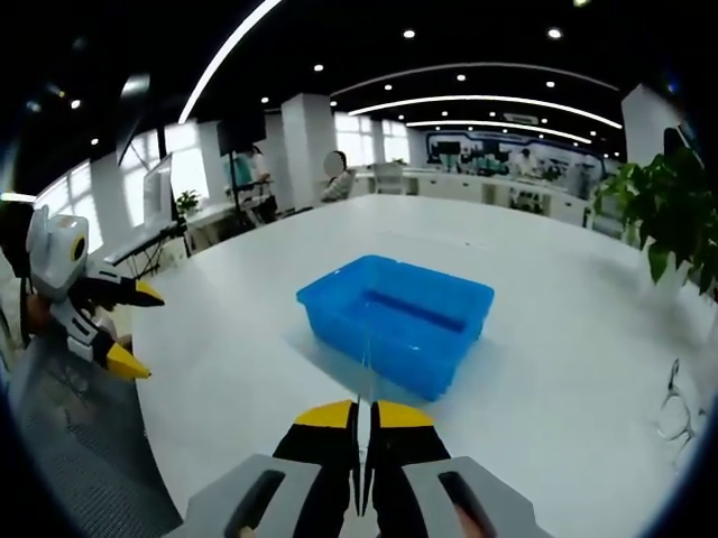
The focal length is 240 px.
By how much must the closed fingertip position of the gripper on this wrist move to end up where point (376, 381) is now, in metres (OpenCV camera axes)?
(0.009, 0.019, 0.069)

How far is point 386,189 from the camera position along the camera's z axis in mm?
2929

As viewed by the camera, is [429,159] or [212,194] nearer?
[212,194]

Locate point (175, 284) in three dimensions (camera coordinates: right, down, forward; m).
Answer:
(-0.434, -0.009, 0.430)

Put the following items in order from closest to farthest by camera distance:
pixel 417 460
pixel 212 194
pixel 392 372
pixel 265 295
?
pixel 417 460 → pixel 392 372 → pixel 265 295 → pixel 212 194

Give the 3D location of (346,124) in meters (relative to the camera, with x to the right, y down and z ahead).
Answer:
(-0.375, -3.972, 4.775)

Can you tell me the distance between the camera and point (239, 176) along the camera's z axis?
1.532m

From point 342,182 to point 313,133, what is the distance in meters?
2.424

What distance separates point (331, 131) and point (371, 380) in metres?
4.838

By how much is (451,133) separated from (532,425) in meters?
6.549

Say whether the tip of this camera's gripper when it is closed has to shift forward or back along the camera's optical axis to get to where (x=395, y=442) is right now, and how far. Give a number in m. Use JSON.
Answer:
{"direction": "back", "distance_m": 0.059}

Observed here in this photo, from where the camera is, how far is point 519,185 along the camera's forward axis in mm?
2058

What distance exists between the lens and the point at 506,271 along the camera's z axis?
34.2cm

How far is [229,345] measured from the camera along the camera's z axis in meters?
0.246

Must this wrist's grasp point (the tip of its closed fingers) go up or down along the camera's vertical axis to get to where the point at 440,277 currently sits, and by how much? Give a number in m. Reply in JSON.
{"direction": "up", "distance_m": 0.073}

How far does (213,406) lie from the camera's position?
17.0 cm

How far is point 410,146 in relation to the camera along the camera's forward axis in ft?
17.417

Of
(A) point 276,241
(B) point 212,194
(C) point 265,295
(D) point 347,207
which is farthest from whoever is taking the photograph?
(B) point 212,194

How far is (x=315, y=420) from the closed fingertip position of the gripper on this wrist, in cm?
5.2

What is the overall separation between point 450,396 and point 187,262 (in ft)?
2.328

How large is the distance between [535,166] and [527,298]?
5.742 metres

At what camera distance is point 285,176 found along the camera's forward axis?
446.9cm

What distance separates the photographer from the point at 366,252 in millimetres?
454

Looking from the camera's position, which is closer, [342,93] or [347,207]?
[347,207]

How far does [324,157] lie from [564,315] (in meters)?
4.597

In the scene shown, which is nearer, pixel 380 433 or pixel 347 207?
pixel 380 433

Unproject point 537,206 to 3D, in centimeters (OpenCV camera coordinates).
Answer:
(309.0, -142.6, 313.1)
